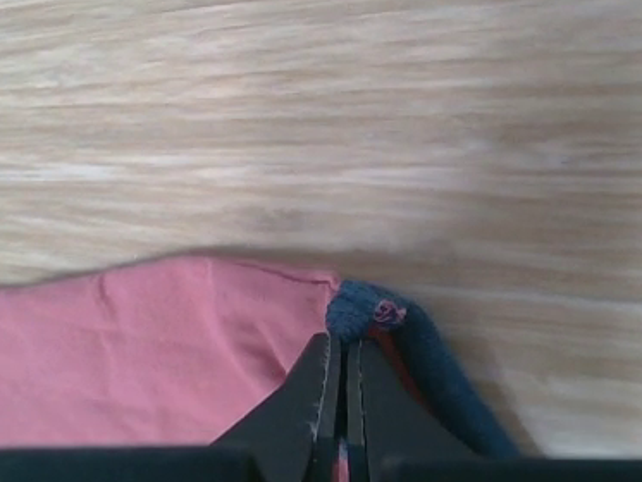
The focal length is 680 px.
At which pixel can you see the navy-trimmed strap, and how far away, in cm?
(381, 315), 15.2 cm

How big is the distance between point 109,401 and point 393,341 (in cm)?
10.8

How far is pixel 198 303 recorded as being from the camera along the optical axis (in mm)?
190

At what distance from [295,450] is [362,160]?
0.089 m

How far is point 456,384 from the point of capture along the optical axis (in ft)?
0.497

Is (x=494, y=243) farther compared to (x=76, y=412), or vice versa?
(x=76, y=412)

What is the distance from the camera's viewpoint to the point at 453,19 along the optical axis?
141 millimetres

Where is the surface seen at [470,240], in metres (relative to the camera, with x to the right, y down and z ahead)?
(0.033, 0.000, 0.149)

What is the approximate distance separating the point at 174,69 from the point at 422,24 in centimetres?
6.9

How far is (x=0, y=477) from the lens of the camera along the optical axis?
0.034 meters

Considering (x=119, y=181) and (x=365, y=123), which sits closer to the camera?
(x=365, y=123)

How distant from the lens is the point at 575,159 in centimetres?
13.4

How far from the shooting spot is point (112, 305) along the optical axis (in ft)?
0.676

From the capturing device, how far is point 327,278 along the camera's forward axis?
0.547 ft

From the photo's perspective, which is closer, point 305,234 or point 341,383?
point 341,383

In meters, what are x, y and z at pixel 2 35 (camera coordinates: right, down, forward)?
(-0.095, -0.061, 0.208)

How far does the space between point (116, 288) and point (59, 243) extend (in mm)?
26

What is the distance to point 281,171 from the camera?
16.9 centimetres
